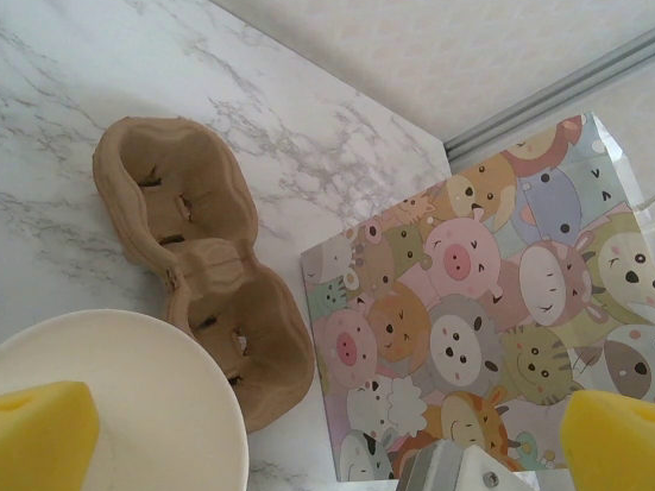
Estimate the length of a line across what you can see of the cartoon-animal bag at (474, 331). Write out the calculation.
True span ≈ 26.9 cm
Opposite edges: (324, 397), (651, 256)
Apparent span = √((651 - 324)² + (397 - 256)²) = 356 px
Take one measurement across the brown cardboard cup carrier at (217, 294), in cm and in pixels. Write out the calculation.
True span ≈ 21.2 cm
Opposite edges: (142, 117), (271, 420)
Apparent span = √((271 - 142)² + (420 - 117)²) = 329 px
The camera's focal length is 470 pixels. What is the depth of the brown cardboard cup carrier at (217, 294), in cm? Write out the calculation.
Depth = focal length × true span / apparent span = 470 × 21.2 / 329 = 30.3 cm
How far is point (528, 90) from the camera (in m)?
0.782
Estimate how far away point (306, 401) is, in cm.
40.0
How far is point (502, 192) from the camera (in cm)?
32.0
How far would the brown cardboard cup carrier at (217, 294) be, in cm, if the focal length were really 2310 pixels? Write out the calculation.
Depth = focal length × true span / apparent span = 2310 × 21.2 / 329 = 148.9 cm
